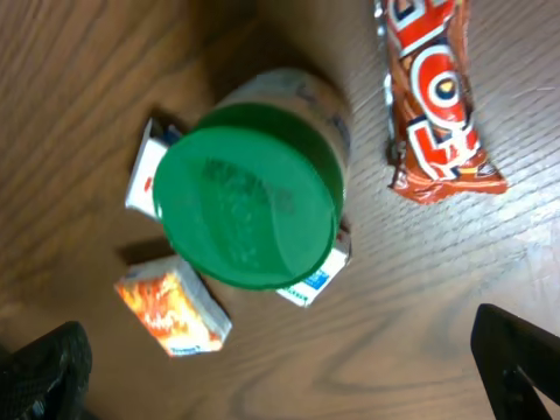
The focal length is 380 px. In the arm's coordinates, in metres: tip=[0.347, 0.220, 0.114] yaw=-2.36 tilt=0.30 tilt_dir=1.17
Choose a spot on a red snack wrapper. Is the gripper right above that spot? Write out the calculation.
Red snack wrapper: pixel (436, 99)
Spot straight below the gripper: (303, 257)
Offset right in the picture ≈ 0.037 m
Offset up in the picture ≈ 0.042 m
Picture right, in the arm's axes = (cos(yaw), sin(yaw)) = (cos(-2.36), sin(-2.36)) = (-0.710, -0.704)
Picture up, in the arm's axes = (-sin(yaw), cos(yaw)) = (0.704, -0.710)
Move = offset right · picture right + offset up · picture up = 0.037 · (-0.710, -0.704) + 0.042 · (0.704, -0.710) = (0.003, -0.056) m
Goal = tip + move = (0.347, 0.220) + (0.003, -0.056) = (0.350, 0.164) m
Length of the move = √(0.003² + (-0.056)²) = 0.056 m
Lined up (within 0.02 m)? 0.056 ≥ 0.02, so no
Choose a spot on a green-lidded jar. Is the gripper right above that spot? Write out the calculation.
Green-lidded jar: pixel (249, 193)
Spot straight below the gripper: (303, 257)
Offset right in the picture ≈ -0.018 m
Offset up in the picture ≈ 0.022 m
Picture right, in the arm's axes = (cos(yaw), sin(yaw)) = (cos(-2.36), sin(-2.36)) = (-0.710, -0.704)
Picture up, in the arm's axes = (-sin(yaw), cos(yaw)) = (0.704, -0.710)
Move = offset right · picture right + offset up · picture up = -0.018 · (-0.710, -0.704) + 0.022 · (0.704, -0.710) = (0.028, -0.003) m
Goal = tip + move = (0.347, 0.220) + (0.028, -0.003) = (0.375, 0.217) m
Length of the move = √(0.028² + (-0.003)²) = 0.028 m
Lined up (within 0.02 m)? 0.028 ≥ 0.02, so no
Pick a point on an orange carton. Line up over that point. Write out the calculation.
Orange carton: pixel (173, 306)
Spot straight below the gripper: (303, 257)
Offset right in the picture ≈ -0.094 m
Offset up in the picture ≈ -0.104 m
Picture right, in the arm's axes = (cos(yaw), sin(yaw)) = (cos(-2.36), sin(-2.36)) = (-0.710, -0.704)
Picture up, in the arm's axes = (-sin(yaw), cos(yaw)) = (0.704, -0.710)
Move = offset right · picture right + offset up · picture up = -0.094 · (-0.710, -0.704) + (-0.104) · (0.704, -0.710) = (-0.006, 0.140) m
Goal = tip + move = (0.347, 0.220) + (-0.006, 0.140) = (0.341, 0.360) m
Length of the move = √((-0.006)² + 0.140²) = 0.140 m
Lined up before the move (within 0.02 m)? 0.140 ≥ 0.02, so no
